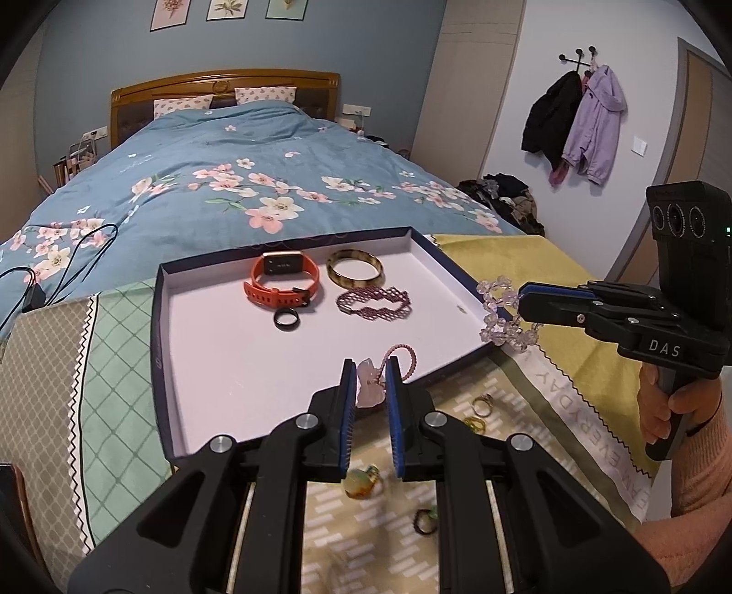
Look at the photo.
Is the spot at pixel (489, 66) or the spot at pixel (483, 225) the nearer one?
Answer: The spot at pixel (483, 225) is closer.
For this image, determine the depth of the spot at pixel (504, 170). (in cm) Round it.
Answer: 167 centimetres.
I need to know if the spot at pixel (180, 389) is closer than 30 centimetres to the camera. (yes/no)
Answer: yes
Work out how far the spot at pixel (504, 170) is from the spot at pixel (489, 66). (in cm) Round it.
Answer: Somewhere around 88 centimetres.
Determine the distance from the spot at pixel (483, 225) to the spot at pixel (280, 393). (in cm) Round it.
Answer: Looks like 73 centimetres.
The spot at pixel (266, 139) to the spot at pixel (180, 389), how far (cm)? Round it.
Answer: Approximately 141 centimetres.
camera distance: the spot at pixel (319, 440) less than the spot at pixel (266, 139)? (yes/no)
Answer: yes
